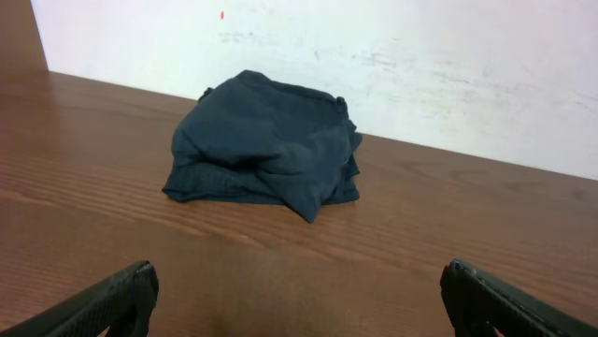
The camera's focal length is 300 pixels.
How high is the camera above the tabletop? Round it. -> 24 centimetres
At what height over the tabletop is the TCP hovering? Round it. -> 16 centimetres
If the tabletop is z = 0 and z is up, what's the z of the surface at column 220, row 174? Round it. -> 3 centimetres
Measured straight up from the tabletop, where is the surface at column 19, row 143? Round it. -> 0 centimetres
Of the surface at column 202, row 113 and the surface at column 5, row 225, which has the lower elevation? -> the surface at column 5, row 225
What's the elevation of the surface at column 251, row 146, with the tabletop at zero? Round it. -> 7 centimetres
